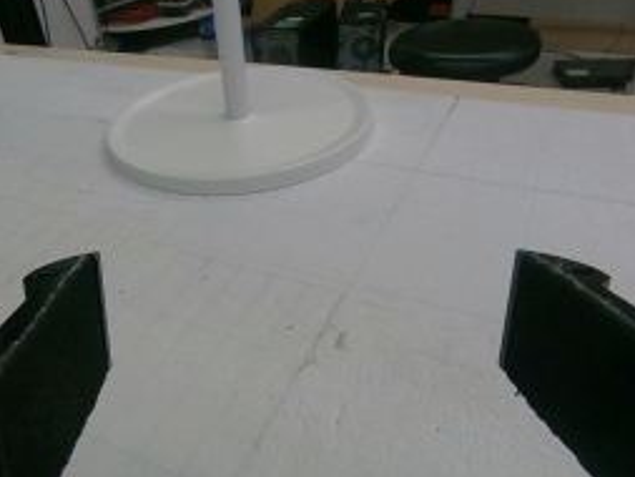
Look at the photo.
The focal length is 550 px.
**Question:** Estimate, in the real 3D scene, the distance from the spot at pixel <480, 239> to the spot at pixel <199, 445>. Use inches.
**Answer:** 7

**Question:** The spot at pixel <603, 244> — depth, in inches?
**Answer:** 12

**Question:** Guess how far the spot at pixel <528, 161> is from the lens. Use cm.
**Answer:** 38

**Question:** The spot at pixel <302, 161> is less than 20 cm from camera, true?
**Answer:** No.

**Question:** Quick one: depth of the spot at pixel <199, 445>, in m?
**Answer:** 0.21

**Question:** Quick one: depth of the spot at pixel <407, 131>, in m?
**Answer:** 0.42

